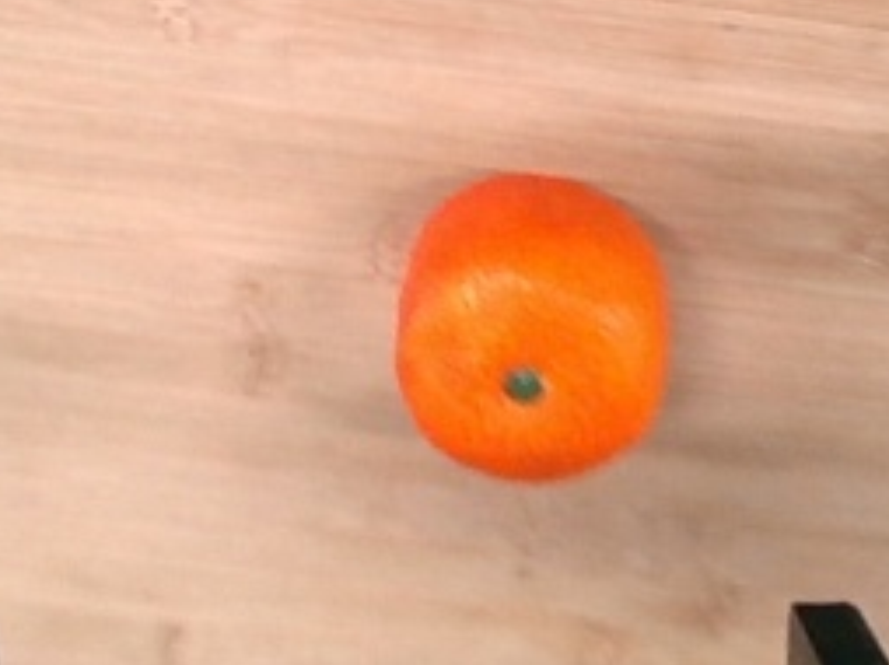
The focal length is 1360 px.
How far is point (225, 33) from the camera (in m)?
0.336
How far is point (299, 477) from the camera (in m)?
0.371
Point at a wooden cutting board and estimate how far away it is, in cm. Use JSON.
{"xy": [148, 131], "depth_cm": 34.4}
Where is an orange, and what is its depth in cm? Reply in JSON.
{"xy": [530, 316], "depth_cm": 29.5}
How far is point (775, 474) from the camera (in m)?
0.364
